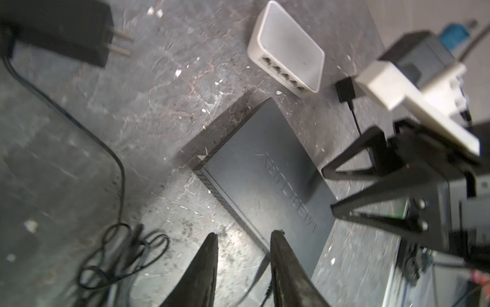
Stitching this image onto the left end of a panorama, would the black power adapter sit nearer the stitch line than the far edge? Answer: no
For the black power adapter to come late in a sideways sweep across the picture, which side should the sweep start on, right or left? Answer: right
